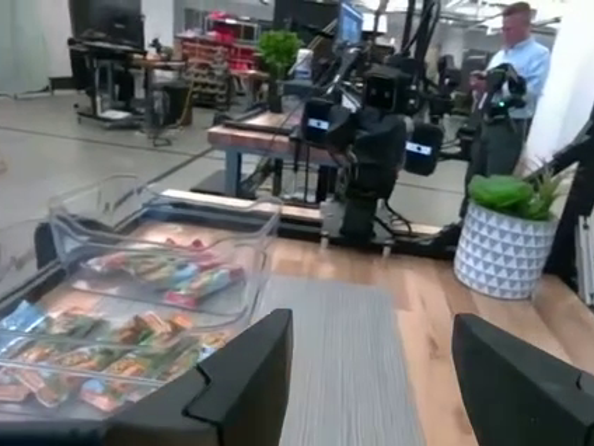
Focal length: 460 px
Quick sanity check: is the bars at x=150, y=327 closer than 1000 mm to the end effector tips?
A. No
B. Yes
B
